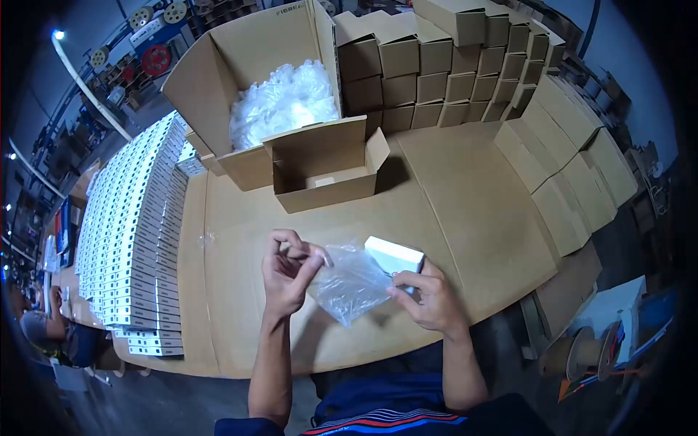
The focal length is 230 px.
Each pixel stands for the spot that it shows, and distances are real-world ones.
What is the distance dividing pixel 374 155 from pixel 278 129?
24.6 centimetres

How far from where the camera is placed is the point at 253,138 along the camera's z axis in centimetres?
52.4

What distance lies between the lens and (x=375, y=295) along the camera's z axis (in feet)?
1.026

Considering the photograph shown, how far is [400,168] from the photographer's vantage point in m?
0.567

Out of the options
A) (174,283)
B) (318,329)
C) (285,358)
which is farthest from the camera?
(174,283)

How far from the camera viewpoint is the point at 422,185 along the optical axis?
54.2cm

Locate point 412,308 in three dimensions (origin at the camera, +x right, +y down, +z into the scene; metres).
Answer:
(0.097, 0.126, 0.286)

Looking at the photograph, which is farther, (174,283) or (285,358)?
(174,283)

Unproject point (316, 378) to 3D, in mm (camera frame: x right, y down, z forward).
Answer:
(-66, 396, 448)

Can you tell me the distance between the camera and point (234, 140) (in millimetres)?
513

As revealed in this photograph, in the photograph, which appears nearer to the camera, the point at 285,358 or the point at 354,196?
the point at 285,358

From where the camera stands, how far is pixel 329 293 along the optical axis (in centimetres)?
29.4

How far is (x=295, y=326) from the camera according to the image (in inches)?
16.71

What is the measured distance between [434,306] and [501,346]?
1.271 metres

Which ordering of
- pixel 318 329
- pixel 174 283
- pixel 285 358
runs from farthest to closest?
1. pixel 174 283
2. pixel 318 329
3. pixel 285 358

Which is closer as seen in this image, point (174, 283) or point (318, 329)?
point (318, 329)

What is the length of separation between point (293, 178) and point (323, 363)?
44.4 cm

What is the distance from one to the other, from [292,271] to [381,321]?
0.233 meters

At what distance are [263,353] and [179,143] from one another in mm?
682

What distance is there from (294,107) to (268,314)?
1.533 feet

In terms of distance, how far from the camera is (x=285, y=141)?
435 millimetres

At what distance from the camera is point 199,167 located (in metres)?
0.599

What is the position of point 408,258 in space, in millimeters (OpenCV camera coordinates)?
(87, 54, 291)
